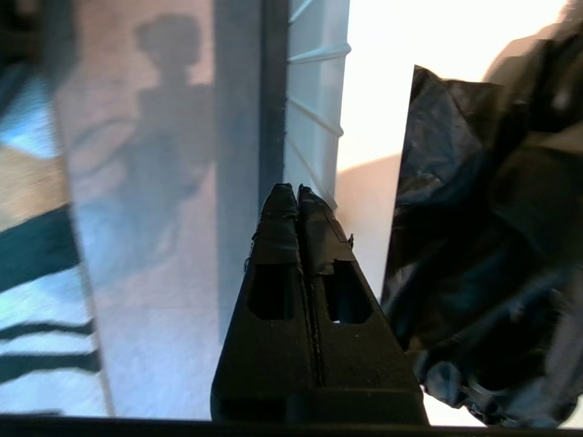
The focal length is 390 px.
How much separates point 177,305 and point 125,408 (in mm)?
230

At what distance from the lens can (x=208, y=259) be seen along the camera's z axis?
0.569 m

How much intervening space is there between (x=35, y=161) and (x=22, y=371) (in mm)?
353

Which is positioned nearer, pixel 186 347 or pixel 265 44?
pixel 265 44

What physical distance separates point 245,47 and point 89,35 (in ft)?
0.611

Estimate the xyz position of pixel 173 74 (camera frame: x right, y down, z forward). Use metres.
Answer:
(-0.147, -0.178, 0.474)

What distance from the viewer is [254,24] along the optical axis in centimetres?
46.5

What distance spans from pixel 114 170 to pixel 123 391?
38.2 centimetres

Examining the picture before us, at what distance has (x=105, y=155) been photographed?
49.8 cm

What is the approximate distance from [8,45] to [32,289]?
1.364 ft

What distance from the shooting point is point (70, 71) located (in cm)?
45.8

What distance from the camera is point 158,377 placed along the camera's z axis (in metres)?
0.634

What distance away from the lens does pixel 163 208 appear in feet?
1.748

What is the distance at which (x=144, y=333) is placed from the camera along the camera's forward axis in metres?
0.599

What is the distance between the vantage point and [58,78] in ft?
1.506

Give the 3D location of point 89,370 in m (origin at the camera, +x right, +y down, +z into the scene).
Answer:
(-0.329, 0.248, 0.608)

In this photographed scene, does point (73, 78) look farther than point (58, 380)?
No

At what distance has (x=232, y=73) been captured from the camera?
19.01 inches

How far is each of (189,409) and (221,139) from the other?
47.6 cm

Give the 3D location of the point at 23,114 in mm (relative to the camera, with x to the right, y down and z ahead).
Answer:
(-339, -132, 466)
